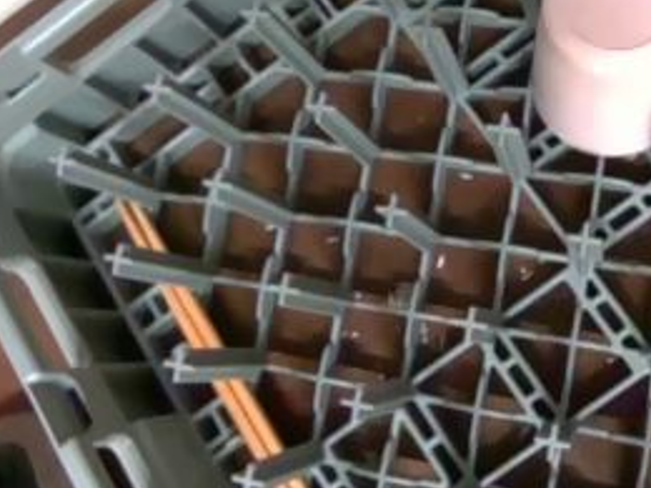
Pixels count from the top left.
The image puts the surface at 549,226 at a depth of thirty-eight centimetres.
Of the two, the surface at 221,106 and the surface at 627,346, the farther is the surface at 221,106.
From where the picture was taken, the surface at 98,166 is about forty-three centimetres away.
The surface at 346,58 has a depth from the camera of forty-two centimetres.
